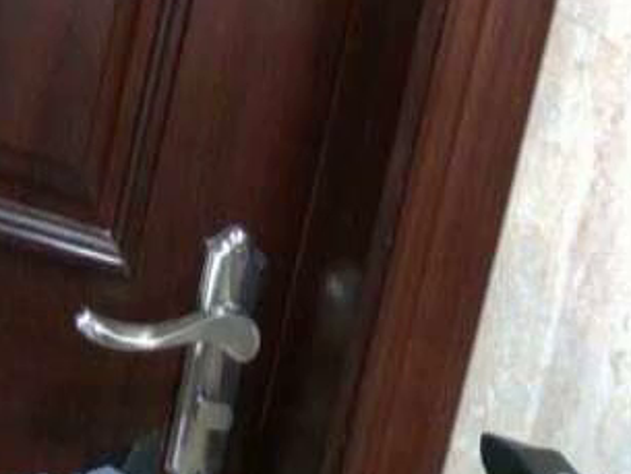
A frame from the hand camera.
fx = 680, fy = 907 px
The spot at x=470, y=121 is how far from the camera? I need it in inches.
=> 15.6
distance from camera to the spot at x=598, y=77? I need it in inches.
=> 17.6
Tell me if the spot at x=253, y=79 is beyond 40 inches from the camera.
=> Nope
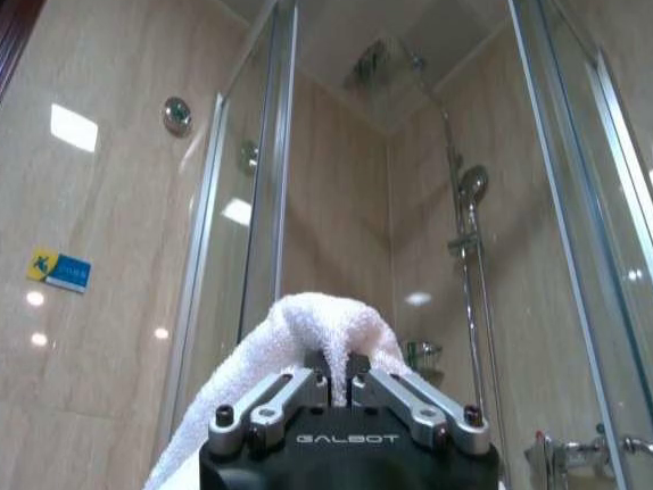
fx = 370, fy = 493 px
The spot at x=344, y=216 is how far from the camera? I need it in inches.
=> 57.6
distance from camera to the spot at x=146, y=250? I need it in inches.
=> 38.6
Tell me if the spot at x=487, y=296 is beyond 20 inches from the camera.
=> Yep
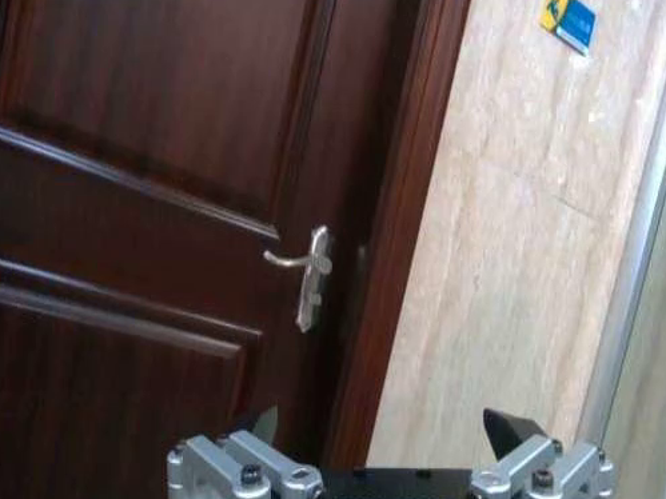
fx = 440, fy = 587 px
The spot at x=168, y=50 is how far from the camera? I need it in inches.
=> 26.4
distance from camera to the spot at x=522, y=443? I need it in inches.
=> 5.5
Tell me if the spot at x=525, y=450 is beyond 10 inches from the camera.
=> Nope
